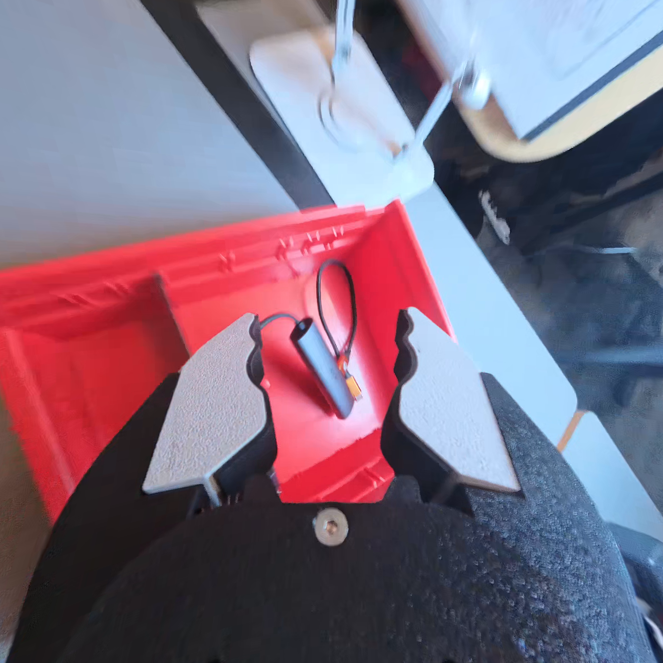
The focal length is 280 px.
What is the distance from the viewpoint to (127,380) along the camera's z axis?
0.755 feet

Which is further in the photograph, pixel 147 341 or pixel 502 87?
pixel 147 341

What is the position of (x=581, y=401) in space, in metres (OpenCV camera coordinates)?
(1.357, 0.382, 1.511)

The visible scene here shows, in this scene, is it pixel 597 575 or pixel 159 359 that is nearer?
pixel 597 575

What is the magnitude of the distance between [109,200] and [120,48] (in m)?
0.156

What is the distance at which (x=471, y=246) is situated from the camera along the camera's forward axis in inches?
15.43

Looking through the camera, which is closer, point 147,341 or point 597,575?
point 597,575

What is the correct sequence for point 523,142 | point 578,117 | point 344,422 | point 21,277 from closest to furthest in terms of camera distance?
point 21,277 → point 578,117 → point 523,142 → point 344,422

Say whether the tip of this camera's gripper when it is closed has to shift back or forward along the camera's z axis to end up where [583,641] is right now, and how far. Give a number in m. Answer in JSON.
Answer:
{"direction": "back", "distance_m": 0.106}

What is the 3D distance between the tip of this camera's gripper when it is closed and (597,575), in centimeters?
11.8

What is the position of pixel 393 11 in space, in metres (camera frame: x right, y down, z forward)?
(0.313, -1.614, 1.403)

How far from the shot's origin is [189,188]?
0.890 ft

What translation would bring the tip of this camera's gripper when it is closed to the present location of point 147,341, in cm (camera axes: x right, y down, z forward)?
(-15.7, 1.7, 9.5)

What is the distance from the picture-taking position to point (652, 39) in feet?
0.493

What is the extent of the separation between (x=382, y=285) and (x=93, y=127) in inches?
11.75

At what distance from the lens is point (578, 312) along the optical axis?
1596 millimetres

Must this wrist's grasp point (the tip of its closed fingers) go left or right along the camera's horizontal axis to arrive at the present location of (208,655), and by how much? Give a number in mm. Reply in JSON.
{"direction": "left", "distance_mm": 16}

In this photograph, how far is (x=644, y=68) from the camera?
157 millimetres

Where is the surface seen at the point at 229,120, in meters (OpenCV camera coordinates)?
(-0.108, -0.223, 0.294)

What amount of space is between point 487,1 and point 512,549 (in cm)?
28.4

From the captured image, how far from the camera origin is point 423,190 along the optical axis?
374 mm

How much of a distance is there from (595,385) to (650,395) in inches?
21.63

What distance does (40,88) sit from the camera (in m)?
0.238

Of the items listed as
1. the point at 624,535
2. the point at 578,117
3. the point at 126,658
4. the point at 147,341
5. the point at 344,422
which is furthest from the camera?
the point at 624,535

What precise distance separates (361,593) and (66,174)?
34.9cm

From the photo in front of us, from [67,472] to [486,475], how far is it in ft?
0.776

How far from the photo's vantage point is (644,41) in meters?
0.152
